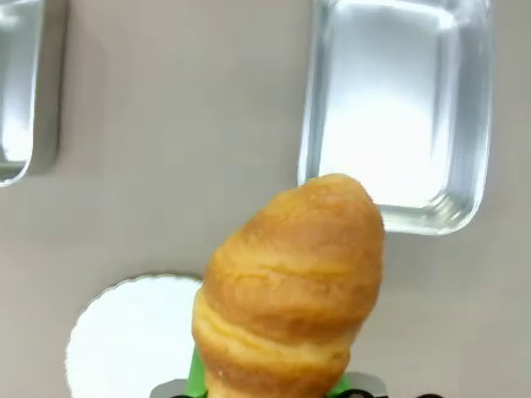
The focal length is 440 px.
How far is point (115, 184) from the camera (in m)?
0.37
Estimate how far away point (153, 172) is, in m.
0.36
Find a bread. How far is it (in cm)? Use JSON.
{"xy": [285, 298], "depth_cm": 9.9}
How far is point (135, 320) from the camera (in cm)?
37.9
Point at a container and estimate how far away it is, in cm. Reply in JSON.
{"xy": [3, 16], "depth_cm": 34.5}
